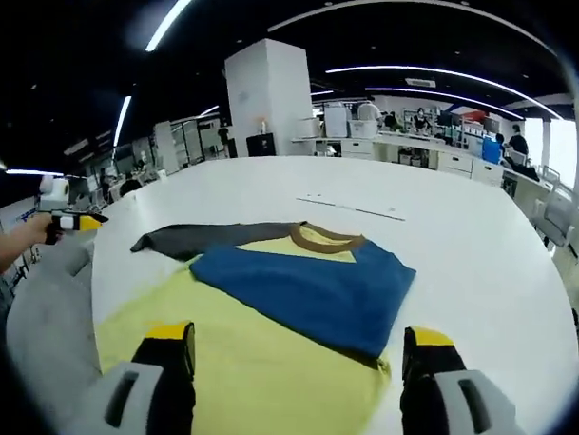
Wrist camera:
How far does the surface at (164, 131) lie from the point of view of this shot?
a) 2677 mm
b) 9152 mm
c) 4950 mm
c
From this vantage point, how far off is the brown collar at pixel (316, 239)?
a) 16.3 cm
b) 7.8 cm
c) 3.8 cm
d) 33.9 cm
d
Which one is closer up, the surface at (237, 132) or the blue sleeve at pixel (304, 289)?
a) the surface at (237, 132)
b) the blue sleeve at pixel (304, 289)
b
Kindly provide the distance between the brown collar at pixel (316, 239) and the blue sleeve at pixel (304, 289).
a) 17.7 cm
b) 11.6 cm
b
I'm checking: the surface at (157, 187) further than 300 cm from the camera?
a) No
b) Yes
a
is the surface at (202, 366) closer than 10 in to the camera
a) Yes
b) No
a
